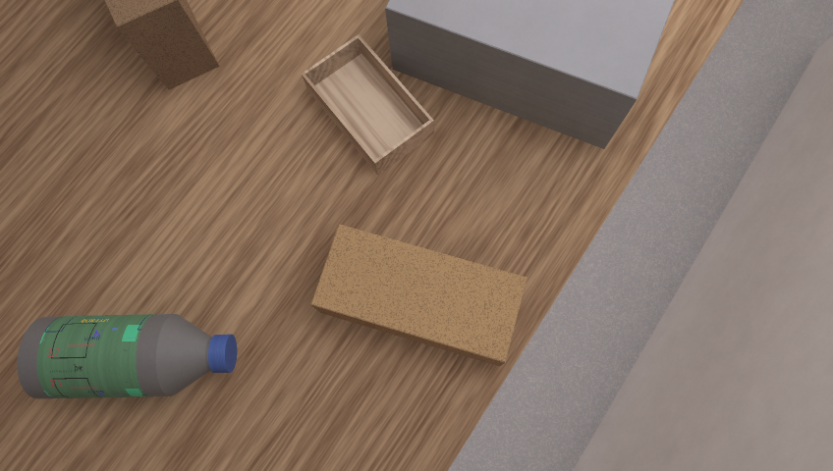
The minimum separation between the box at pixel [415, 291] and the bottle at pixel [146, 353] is 0.07 metres.
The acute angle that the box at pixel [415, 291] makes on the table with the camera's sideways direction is 17 degrees.
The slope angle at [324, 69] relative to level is 90 degrees.
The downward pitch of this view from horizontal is 74 degrees.
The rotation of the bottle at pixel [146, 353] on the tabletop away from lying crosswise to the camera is 1 degree.
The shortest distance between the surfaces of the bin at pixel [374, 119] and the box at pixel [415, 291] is 0.06 metres.
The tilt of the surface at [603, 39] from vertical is 90 degrees.
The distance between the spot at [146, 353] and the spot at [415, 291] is 0.21 metres.
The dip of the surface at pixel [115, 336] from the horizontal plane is 22 degrees.
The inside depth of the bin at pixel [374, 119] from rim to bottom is 0.03 metres.
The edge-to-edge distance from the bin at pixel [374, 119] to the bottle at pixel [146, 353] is 0.19 metres.
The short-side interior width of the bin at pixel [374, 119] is 0.06 metres.
